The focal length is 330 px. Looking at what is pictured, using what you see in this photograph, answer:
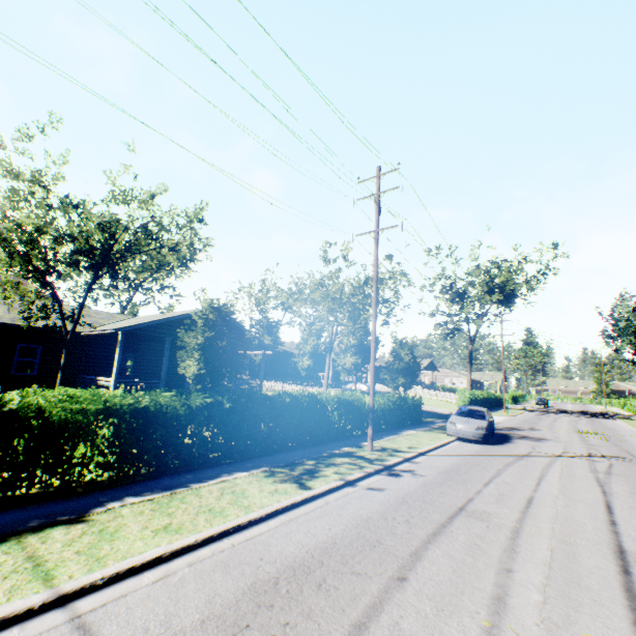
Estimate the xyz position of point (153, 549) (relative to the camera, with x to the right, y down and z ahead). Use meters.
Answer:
(-2.42, 3.42, 4.82)

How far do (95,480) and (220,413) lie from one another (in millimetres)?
4059

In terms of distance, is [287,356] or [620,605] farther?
[287,356]

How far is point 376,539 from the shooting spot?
5816 millimetres

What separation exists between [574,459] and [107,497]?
55.3 ft

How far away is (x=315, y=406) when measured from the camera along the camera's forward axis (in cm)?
1367

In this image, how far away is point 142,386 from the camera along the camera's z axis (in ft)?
72.8

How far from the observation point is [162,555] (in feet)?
15.5

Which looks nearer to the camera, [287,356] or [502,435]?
[502,435]

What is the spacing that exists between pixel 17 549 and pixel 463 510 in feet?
26.6

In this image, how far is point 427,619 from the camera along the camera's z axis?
3884mm

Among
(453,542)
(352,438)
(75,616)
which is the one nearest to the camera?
(75,616)

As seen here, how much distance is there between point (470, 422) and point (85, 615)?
16774 millimetres

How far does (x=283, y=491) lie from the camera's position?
7605mm

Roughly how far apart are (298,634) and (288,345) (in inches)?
1791

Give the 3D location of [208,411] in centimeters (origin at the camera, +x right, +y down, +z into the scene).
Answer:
(-332, 286, 997)

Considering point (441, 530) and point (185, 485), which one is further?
point (185, 485)

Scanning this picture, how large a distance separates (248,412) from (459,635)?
785 cm

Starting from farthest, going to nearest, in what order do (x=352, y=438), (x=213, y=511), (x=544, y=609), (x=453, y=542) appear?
(x=352, y=438) > (x=213, y=511) > (x=453, y=542) > (x=544, y=609)

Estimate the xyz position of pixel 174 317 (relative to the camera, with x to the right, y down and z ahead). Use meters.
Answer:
(-8.06, 0.02, 18.48)

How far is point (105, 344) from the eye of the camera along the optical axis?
2052cm

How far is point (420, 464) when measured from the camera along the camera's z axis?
11.5 m

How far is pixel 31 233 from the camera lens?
9.64 metres
